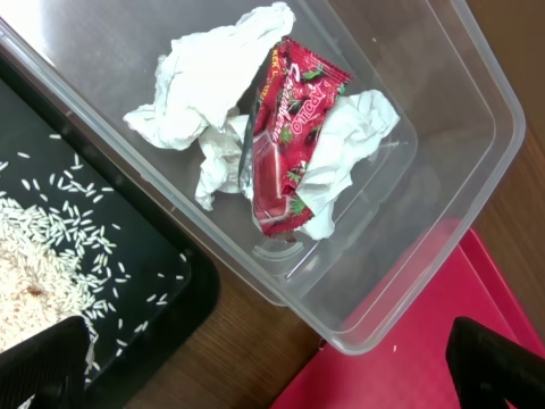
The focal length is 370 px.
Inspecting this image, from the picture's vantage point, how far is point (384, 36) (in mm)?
264

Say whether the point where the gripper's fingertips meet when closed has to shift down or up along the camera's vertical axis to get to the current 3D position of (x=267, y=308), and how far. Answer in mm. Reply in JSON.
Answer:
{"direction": "down", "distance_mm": 46}

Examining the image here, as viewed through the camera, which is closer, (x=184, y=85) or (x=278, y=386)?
(x=184, y=85)

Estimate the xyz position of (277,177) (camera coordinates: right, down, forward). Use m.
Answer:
(0.003, -0.016, 0.226)

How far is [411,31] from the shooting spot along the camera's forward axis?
23.8cm

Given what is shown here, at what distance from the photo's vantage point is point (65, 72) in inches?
8.75

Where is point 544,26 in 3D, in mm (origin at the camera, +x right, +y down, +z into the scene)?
(290, -189, 389)

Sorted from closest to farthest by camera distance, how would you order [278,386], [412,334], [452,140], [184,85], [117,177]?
1. [184,85]
2. [117,177]
3. [452,140]
4. [278,386]
5. [412,334]

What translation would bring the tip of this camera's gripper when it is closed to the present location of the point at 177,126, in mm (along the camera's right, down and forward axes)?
(-54, -79, 118)

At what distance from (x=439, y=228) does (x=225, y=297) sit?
0.505 feet

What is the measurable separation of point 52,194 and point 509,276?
437 millimetres

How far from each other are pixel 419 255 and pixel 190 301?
0.509ft

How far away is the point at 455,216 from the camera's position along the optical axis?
21.6cm

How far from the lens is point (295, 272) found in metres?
0.29

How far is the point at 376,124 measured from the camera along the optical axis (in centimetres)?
28.1

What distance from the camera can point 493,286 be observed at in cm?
37.5

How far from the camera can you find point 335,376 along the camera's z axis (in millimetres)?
313

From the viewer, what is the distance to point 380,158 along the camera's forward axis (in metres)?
0.31

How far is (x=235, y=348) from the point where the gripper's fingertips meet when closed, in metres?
0.20

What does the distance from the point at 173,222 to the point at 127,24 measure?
0.13m

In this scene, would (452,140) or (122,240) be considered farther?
(452,140)

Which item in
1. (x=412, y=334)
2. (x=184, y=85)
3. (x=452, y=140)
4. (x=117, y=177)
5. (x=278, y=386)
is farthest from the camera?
(x=412, y=334)

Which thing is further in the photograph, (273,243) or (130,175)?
(273,243)

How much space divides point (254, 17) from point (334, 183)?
12.1 cm

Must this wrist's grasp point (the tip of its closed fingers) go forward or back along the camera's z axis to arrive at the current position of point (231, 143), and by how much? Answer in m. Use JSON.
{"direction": "forward", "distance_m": 0.138}

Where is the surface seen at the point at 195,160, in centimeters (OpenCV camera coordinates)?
(-5.3, -3.0, 25.4)

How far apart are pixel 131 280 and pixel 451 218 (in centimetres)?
20.5
